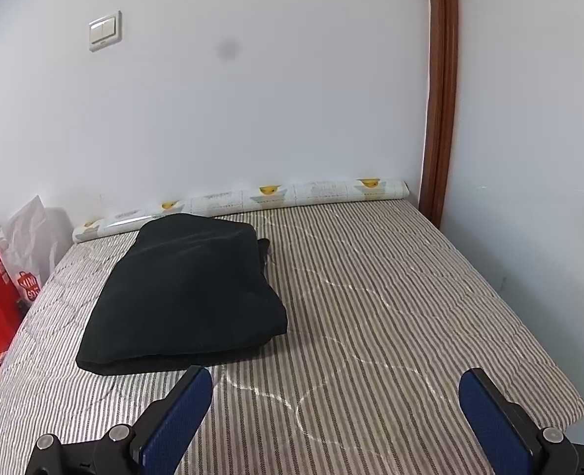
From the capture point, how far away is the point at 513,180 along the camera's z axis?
1.599ft

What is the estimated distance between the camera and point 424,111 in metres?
0.701

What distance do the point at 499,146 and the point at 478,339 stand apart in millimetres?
419

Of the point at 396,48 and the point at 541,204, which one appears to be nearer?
the point at 541,204

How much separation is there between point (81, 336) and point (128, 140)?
1.532 feet

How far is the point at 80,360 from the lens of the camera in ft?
0.997

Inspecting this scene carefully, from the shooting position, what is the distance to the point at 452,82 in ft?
2.033

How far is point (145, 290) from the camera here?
1.209ft

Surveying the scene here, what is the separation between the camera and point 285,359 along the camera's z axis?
345 mm

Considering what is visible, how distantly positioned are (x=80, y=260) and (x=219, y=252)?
456 millimetres

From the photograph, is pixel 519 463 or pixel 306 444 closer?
pixel 519 463

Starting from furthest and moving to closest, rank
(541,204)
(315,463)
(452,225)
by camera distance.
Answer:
(452,225), (541,204), (315,463)

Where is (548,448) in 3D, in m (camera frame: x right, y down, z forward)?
(0.066, 0.053, 0.044)

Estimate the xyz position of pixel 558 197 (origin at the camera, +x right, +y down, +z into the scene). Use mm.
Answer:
(440, -91, 373)

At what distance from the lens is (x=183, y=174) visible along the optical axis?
0.712m

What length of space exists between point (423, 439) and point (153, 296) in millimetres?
353

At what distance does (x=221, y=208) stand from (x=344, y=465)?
0.591 meters

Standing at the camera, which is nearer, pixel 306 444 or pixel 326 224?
pixel 306 444

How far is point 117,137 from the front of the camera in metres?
0.646

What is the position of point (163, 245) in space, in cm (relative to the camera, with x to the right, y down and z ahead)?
(-20.8, 0.8, 46.8)

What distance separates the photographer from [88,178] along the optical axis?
0.674 meters

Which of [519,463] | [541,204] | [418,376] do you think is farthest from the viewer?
[541,204]

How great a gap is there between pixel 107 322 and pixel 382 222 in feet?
1.750
